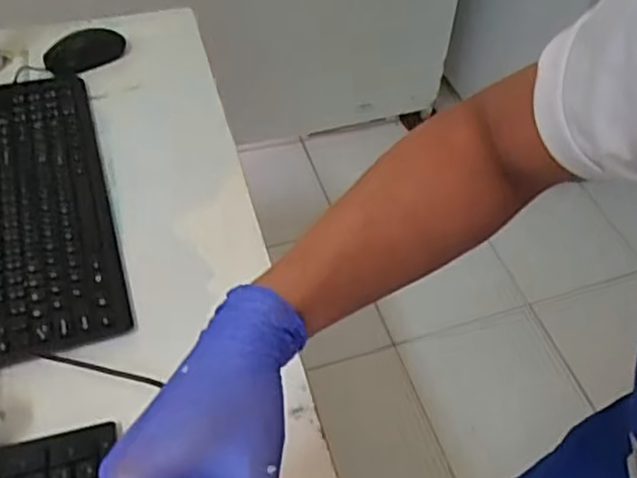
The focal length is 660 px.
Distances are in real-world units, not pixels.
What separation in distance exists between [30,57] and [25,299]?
0.39 meters

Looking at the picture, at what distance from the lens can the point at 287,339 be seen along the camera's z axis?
37.6cm

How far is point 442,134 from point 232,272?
13.99 inches

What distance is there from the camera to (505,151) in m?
0.41

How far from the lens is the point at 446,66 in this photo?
2.06 meters

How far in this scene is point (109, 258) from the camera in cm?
68.5

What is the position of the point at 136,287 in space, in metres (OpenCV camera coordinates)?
(-0.180, 0.047, 0.675)

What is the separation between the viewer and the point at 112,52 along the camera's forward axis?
882 mm

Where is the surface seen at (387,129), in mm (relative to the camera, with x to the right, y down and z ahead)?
(223, -349, 2087)

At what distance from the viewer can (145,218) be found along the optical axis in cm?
70.7

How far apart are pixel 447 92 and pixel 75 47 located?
1.49 metres

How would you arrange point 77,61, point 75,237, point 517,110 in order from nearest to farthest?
point 517,110
point 75,237
point 77,61

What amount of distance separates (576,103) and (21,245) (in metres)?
0.56

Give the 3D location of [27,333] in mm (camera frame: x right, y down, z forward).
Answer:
(-266, 86, 631)

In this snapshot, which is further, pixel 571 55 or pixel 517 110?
pixel 517 110

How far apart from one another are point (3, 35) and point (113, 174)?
276mm

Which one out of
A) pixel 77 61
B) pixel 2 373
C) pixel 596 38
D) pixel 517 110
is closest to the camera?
pixel 596 38

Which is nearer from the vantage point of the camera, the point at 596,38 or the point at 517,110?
the point at 596,38

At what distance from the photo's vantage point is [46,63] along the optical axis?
0.86 meters

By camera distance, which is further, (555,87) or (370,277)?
(370,277)

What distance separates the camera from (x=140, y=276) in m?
0.68

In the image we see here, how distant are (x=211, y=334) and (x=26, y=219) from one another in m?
0.42

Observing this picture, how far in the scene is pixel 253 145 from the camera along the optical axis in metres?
1.90
